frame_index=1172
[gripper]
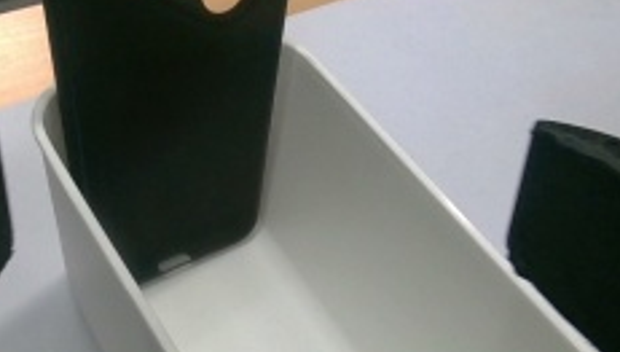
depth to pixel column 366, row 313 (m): 0.220
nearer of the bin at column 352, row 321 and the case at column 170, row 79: case
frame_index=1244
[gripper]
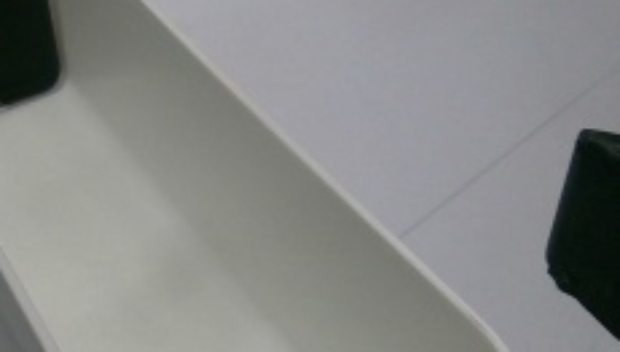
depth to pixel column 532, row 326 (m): 0.279
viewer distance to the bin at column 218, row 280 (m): 0.248
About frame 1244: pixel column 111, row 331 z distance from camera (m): 0.223
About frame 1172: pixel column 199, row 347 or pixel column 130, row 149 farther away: pixel column 199, row 347
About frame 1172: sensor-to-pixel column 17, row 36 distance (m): 0.340
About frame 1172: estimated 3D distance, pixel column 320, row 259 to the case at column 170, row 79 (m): 0.095
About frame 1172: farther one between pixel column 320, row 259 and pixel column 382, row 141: pixel column 320, row 259
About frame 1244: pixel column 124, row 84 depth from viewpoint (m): 0.249
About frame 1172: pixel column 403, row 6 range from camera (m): 0.419
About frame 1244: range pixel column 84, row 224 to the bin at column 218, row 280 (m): 0.066
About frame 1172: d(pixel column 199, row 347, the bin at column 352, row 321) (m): 0.060
